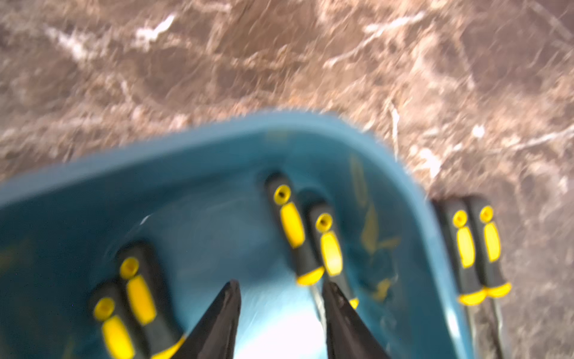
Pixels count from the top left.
offset from gripper axis to the teal storage box at column 168, row 210 - left 2.6 inches; up 0.8 inches
remaining gripper advance to the teal storage box at column 168, row 210 - 1.4 inches
